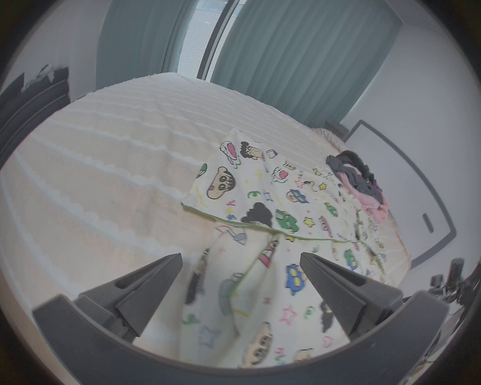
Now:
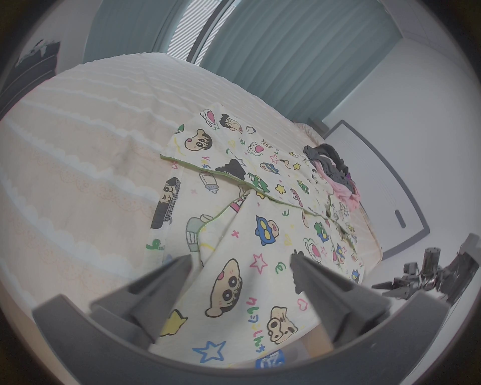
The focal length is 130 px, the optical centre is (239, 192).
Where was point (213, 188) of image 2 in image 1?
[242, 239]
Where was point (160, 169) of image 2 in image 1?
[184, 222]
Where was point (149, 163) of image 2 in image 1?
[171, 217]
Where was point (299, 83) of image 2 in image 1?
[312, 87]
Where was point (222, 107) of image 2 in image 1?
[240, 133]
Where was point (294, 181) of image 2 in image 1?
[322, 206]
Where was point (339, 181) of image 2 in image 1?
[366, 192]
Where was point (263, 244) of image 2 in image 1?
[293, 293]
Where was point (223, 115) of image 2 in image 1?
[243, 143]
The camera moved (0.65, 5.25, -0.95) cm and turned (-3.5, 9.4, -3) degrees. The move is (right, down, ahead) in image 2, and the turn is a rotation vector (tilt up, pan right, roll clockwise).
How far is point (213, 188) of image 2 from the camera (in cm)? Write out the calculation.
Match in image 1: (242, 239)
Lens distortion: small
Without the rotation = (242, 239) rotated by (3.5, -9.4, 3) degrees = (218, 230)
Parallax in y = 230 − 188 = 42 px
Pixels from centre = 230 − 192 = 38 px
Depth = (focal length × move down − pixels from centre × move ahead) / parallax = (130 × 5.25 − 38 × (-0.95)) / 42 = (682.5 − (-36.1)) / 42 = 718.6 / 42 = 17.1 cm
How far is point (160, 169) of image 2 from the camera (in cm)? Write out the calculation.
Match in image 1: (184, 222)
Lens distortion: too large to triangulate
Estimated depth ≈ 14.5 cm
